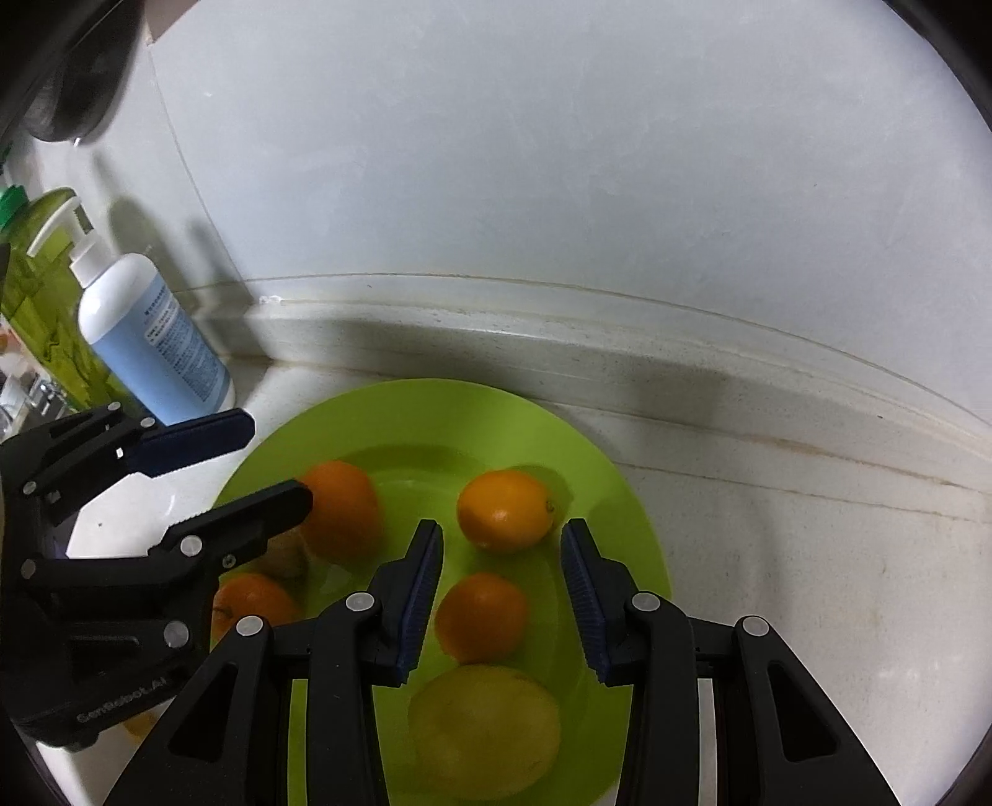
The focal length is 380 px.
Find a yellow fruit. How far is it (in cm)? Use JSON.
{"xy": [504, 508], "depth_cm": 13.2}
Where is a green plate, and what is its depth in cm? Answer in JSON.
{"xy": [421, 438], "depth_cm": 17.8}
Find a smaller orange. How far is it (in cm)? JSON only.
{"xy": [480, 622], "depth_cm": 11.4}
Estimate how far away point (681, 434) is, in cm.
18.4
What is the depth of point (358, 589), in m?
0.147
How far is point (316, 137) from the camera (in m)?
0.112
